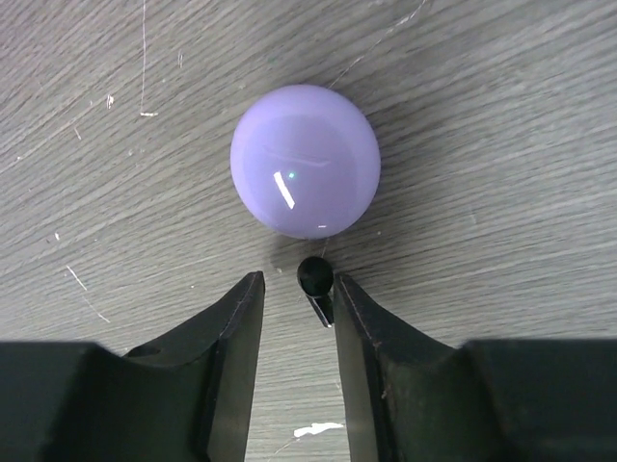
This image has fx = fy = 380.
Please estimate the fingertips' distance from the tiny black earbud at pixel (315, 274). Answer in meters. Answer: Around 0.008 m
